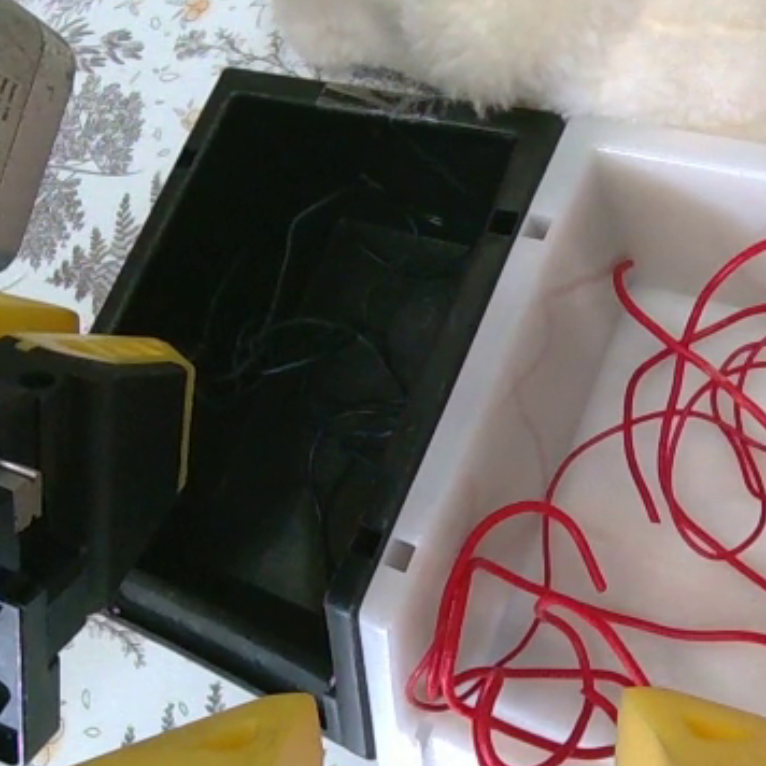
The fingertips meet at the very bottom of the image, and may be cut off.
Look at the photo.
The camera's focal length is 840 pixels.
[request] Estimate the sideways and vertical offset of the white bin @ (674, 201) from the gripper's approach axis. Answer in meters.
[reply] Right by 0.06 m, then up by 0.03 m.
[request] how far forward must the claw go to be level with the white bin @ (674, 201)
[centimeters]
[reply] 15 cm.
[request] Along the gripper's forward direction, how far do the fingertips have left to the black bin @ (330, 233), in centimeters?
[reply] 26 cm.
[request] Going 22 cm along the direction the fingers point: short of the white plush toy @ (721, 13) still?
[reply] Nope.
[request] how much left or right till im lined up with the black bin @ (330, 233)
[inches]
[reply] Left by 2 in.
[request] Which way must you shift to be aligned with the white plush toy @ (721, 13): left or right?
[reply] Right.
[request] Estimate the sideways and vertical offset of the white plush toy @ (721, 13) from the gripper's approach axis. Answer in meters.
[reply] Right by 0.06 m, then up by 0.07 m.
